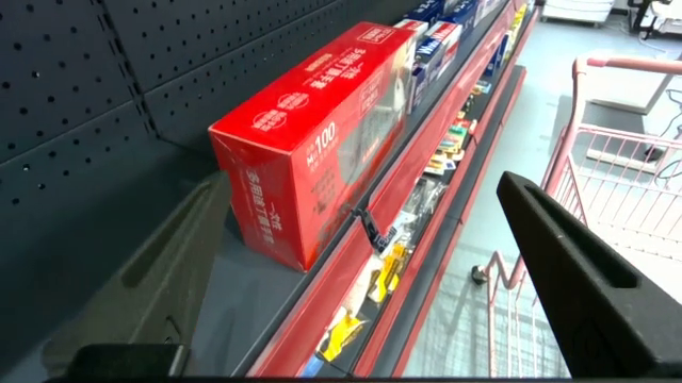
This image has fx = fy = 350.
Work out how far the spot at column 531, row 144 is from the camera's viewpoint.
198.4 centimeters
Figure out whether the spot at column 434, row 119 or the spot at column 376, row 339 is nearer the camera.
the spot at column 434, row 119
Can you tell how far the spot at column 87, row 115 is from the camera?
40.7 centimeters
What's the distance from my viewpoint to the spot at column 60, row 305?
28.8 centimeters
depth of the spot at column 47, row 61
36.3 centimeters
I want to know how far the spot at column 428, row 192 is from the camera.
93.9 centimeters
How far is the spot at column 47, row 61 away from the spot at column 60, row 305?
25.1 centimeters
